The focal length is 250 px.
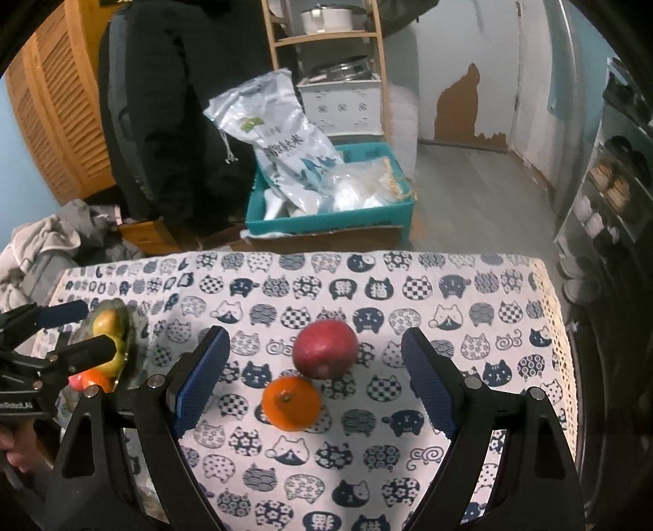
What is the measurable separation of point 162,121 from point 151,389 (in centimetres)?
59.7

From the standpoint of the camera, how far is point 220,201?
2.322 feet

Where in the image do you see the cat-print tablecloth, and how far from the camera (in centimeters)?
[367,449], 21.7 centimeters

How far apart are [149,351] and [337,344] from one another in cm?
28.4

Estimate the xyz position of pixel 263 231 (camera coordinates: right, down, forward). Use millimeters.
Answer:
(-110, -69, 515)

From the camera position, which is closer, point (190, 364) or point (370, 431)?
point (190, 364)

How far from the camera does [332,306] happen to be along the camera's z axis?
0.340 m

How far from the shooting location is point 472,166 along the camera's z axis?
115.0cm

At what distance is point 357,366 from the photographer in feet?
0.950

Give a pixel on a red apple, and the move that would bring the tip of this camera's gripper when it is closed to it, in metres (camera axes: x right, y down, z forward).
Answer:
(325, 354), offset (0.009, 0.058, 0.123)

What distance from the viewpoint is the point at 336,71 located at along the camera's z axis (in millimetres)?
598

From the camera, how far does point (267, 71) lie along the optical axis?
0.527 meters

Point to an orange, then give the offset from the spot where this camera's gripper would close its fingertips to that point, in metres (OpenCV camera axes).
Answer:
(291,403), offset (-0.026, 0.102, 0.095)

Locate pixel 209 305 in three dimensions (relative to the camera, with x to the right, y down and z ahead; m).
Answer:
(-0.160, 0.062, 0.356)

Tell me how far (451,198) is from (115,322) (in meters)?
1.248

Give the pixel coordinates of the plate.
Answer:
(129, 326)

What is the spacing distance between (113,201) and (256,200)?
86.6 centimetres

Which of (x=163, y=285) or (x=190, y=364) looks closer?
(x=190, y=364)

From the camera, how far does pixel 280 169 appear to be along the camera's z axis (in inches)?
20.84

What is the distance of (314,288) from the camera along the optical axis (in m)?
0.357

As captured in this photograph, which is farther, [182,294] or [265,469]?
[182,294]
